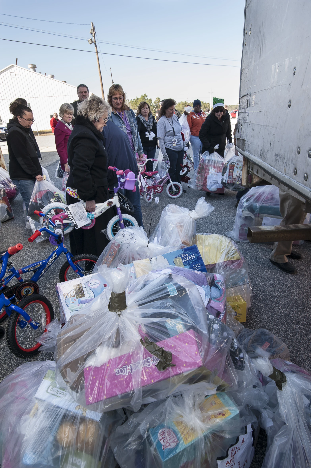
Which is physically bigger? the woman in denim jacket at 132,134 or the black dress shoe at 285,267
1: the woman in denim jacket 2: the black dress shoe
1
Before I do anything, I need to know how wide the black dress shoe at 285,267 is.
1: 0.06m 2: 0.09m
2
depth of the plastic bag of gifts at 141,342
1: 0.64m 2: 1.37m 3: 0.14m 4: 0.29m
2
